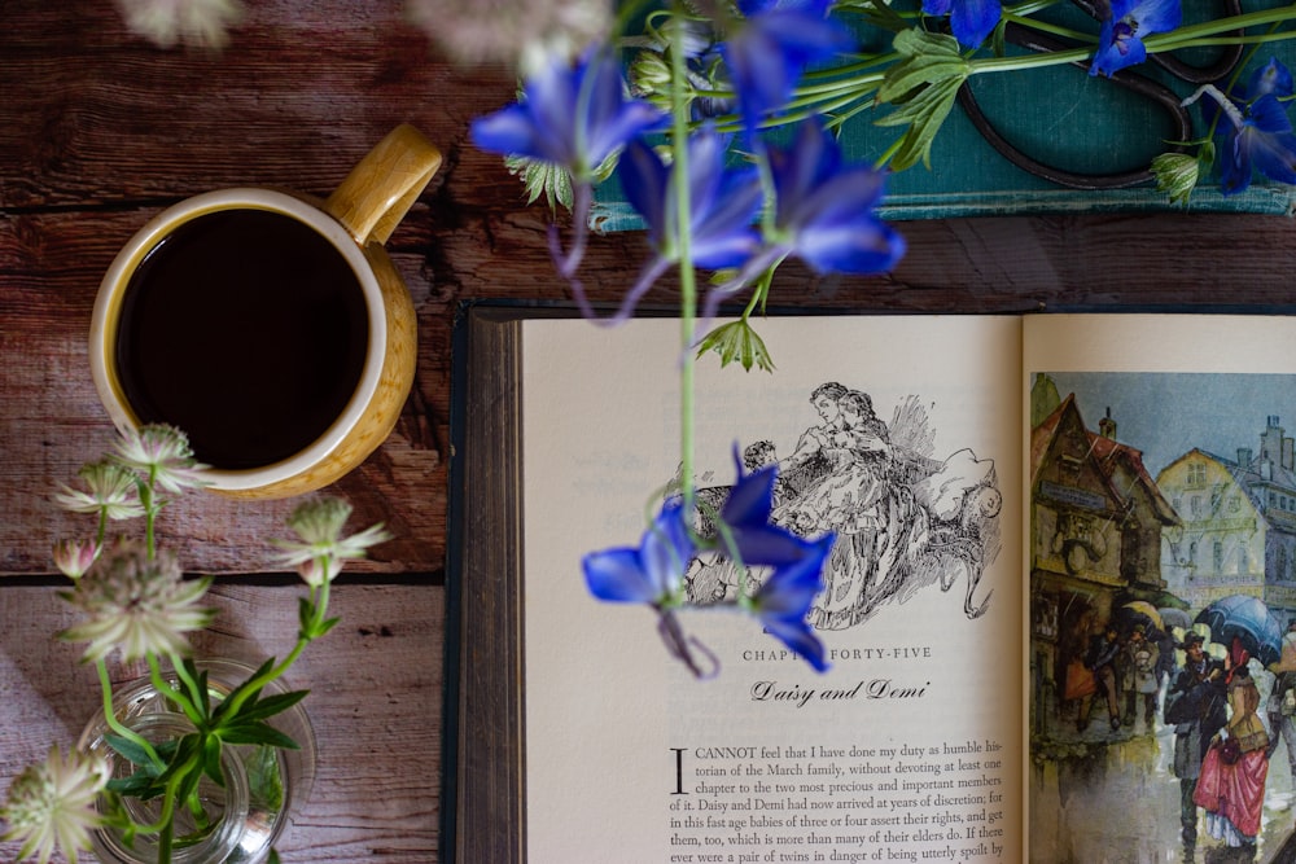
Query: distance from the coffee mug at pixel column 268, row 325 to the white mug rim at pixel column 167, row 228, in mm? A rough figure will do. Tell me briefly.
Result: Around 43 mm.
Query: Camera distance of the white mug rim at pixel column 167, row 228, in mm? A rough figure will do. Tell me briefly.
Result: That's 421 mm.
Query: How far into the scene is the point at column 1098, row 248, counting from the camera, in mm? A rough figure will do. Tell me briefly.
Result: 467 mm, roughly.
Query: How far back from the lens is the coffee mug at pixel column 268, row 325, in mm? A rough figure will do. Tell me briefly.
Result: The depth is 449 mm.
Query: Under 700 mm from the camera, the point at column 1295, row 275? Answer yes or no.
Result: yes
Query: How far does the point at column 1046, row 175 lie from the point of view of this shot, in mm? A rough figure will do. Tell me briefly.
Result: I'd estimate 463 mm.
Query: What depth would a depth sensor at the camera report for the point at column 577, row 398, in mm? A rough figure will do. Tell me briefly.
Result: Close to 468 mm.
